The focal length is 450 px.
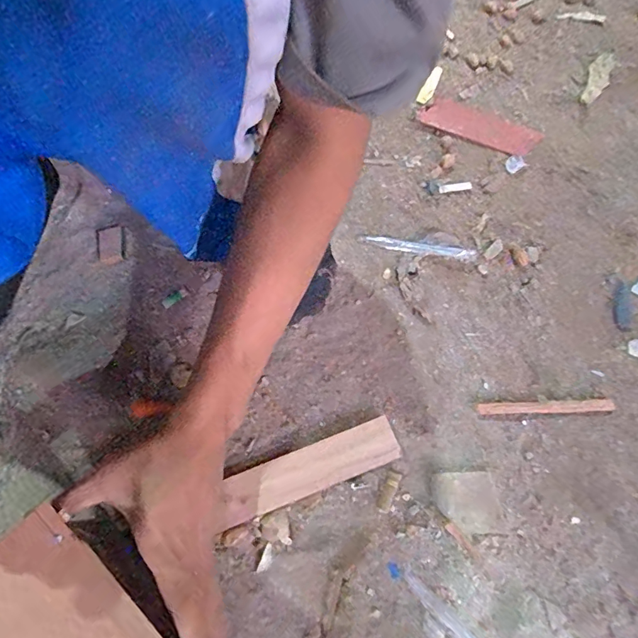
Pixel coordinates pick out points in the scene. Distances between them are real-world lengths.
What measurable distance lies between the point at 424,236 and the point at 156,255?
0.281 m

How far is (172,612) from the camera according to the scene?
283 mm

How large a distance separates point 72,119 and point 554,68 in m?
0.566

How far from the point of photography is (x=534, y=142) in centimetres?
53.1

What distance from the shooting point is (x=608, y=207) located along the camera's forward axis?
1.592ft

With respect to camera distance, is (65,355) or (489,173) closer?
(65,355)

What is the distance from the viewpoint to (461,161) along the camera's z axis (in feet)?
1.678

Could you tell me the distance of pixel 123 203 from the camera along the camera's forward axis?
0.507m

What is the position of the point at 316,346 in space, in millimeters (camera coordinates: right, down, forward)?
(-2, 26, 432)

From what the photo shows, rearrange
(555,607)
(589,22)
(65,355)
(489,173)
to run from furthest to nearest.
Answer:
(589,22) → (489,173) → (65,355) → (555,607)

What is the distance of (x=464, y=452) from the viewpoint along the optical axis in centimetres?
38.8

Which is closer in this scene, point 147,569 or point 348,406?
point 147,569

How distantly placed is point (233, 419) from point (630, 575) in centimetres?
33.0

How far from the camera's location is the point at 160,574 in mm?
291

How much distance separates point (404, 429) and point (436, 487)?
53 millimetres

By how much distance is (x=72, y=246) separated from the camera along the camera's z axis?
19.25 inches

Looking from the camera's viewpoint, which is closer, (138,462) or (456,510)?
(138,462)

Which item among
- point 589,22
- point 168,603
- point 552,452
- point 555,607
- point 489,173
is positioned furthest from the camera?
point 589,22

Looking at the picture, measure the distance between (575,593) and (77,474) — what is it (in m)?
0.417

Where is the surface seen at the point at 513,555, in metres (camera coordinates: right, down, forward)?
(0.154, 0.187, 0.359)

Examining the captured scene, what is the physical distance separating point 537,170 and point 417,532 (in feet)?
1.331

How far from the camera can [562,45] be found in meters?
0.588

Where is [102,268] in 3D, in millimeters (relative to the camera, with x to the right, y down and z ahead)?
(-227, -53, 477)
